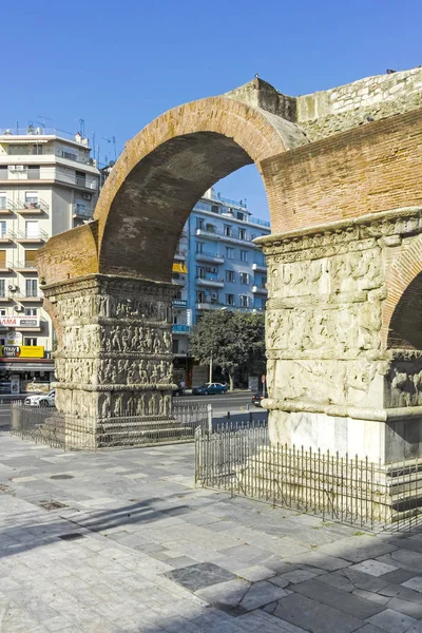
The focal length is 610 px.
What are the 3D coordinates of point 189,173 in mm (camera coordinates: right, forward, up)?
(-470, 13359, 3108)

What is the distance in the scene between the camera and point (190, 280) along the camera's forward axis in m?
47.8

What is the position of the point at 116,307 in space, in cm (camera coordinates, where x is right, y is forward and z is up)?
(-223, 1453, 21)

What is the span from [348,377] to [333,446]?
0.97 meters

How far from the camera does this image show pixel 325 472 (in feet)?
26.7

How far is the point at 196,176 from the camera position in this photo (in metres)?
13.5

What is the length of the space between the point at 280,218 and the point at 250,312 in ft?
129

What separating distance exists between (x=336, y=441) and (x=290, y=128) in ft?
16.2

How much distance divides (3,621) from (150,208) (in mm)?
10475

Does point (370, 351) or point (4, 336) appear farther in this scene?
point (4, 336)

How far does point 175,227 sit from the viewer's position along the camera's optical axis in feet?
48.2

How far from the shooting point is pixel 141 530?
7332 millimetres

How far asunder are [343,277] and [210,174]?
6.04 meters

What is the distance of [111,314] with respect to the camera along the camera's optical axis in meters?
14.4

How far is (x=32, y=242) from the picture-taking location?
4053 cm

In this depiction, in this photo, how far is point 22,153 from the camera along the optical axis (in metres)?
41.9

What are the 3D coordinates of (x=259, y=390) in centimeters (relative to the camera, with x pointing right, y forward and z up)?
(347, 4447, -538)

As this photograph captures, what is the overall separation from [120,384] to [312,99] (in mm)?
7643

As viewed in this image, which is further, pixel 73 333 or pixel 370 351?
pixel 73 333

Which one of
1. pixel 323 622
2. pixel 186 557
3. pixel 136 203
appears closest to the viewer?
pixel 323 622

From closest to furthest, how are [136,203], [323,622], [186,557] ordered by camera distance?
[323,622], [186,557], [136,203]

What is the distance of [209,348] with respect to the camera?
41688 mm

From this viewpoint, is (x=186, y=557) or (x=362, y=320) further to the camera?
(x=362, y=320)
